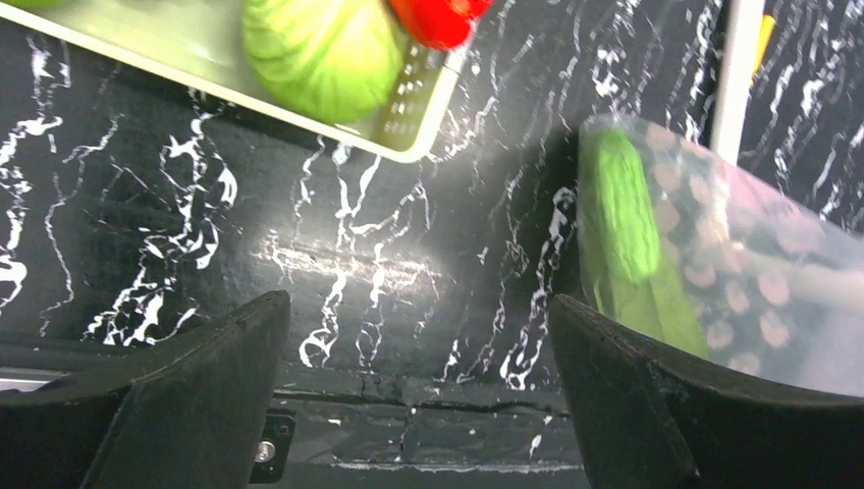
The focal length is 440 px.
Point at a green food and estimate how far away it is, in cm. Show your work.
Location: (325, 45)
Edge pixels: (250, 61), (402, 61)
Apparent span = 402 − 250 = 152 px
Physical span ≈ 8.8 cm
Depth = focal length × physical span / apparent span = 440 × 8.8 / 152 = 25.5 cm
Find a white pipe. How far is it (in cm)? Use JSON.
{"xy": [724, 121], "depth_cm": 45.1}
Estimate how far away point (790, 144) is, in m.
0.524
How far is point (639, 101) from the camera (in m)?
0.431
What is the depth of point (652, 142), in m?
0.362
